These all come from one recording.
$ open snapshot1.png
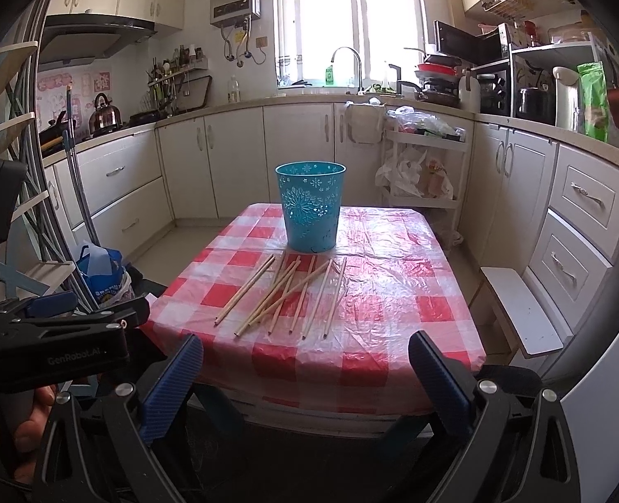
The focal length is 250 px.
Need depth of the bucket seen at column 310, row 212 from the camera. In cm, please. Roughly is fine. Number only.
45
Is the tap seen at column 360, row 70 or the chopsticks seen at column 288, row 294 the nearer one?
chopsticks
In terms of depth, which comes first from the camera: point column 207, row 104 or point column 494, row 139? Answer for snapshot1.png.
point column 494, row 139
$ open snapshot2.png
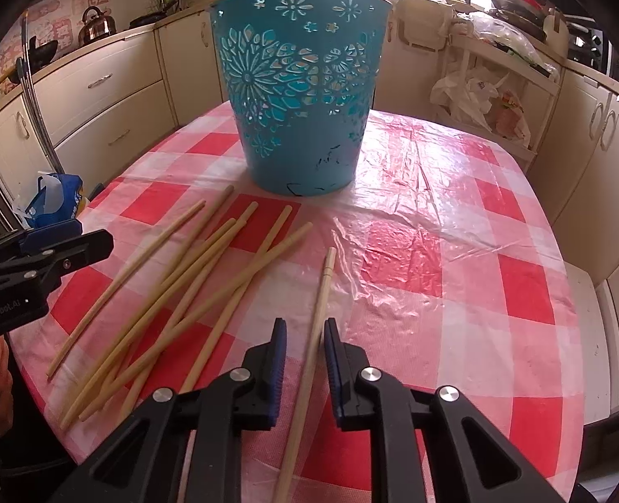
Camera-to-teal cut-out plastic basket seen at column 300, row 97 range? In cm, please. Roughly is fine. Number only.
13
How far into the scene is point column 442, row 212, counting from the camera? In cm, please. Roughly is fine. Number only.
19
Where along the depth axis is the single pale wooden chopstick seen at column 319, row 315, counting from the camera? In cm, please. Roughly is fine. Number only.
13
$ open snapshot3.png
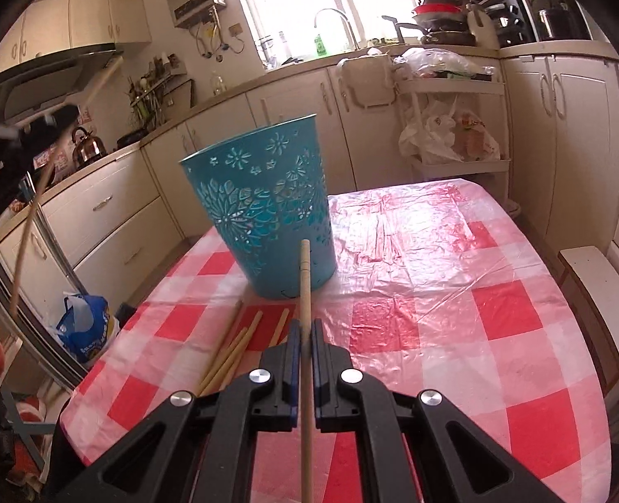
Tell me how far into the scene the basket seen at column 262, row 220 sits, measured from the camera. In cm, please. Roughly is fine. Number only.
20
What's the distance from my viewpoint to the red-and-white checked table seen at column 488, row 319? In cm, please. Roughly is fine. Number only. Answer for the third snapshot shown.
16
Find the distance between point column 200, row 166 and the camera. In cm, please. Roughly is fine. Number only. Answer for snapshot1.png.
139
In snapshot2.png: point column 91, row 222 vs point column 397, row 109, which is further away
point column 397, row 109
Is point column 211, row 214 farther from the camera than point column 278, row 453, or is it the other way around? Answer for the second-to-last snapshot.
point column 211, row 214
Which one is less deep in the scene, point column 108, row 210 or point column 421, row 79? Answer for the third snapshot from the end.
point column 108, row 210
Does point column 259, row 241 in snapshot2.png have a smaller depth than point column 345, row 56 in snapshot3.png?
yes
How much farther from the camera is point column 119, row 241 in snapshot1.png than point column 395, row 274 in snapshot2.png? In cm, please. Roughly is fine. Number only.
97
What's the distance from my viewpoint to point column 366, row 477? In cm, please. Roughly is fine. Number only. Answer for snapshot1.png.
42
